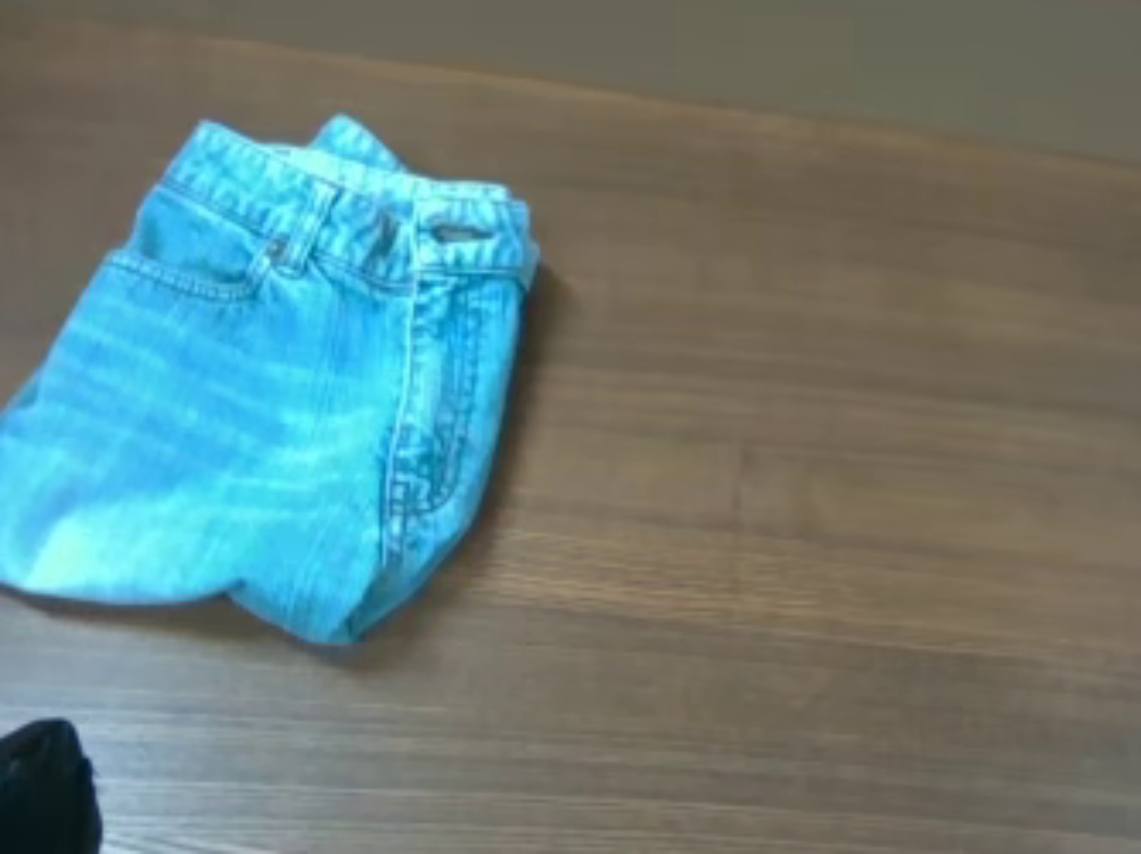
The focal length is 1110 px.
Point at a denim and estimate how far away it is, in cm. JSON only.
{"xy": [244, 435], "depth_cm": 51.4}
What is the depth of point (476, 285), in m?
0.56
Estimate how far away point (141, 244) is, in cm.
54.9
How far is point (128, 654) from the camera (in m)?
0.47
